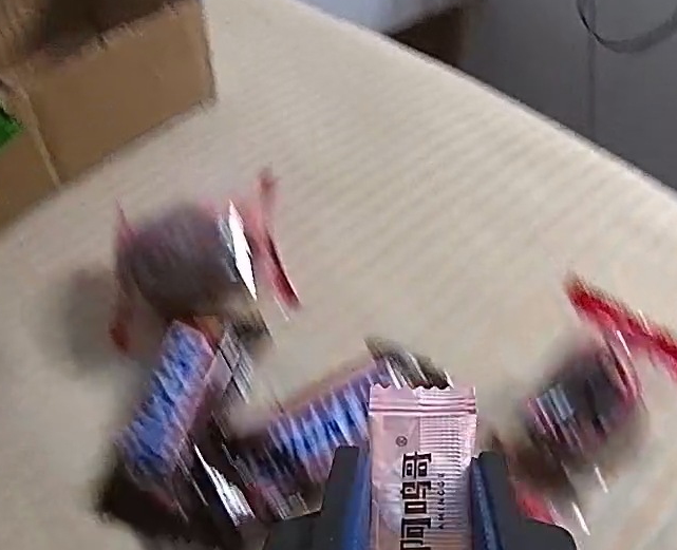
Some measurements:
How far is the box seen at (113, 59) from me, looking through this camera?

27.0 cm

How far is pixel (433, 40) from me, looking through this camera?

73.8 cm

How far is the pink sachet seen at (421, 499) from me, looking through this camera?

11.3 cm

How far is pixel (432, 476) from me, looking through this camera?

11.5 cm

How far is pixel (182, 318) from me, looking through this camera?

22.1 cm

How far is pixel (228, 277) from me, looking through this camera?

22.3 cm

Any idea how far the pink sachet seen at (421, 499) is from pixel (609, 133)?

63.7 cm

